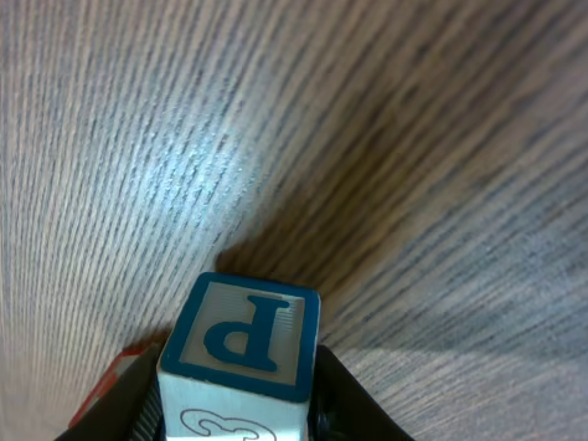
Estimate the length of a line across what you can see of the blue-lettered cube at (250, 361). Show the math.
True span ≈ 3.0 cm
Opposite edges: (163, 353), (312, 368)
Span in pixels = sqrt((312 - 163)^2 + (368 - 353)^2) = 150 px
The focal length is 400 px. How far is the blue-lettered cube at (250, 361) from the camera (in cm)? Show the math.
Distance = focal length * true span / span in pixels = 400 * 3.0 / 150 = 8.0 cm
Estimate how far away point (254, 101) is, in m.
0.075
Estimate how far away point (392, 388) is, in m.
0.104
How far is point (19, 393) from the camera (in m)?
0.201
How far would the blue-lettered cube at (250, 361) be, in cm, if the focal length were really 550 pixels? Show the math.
Distance = focal length * true span / span in pixels = 550 * 3.0 / 150 = 11.0 cm
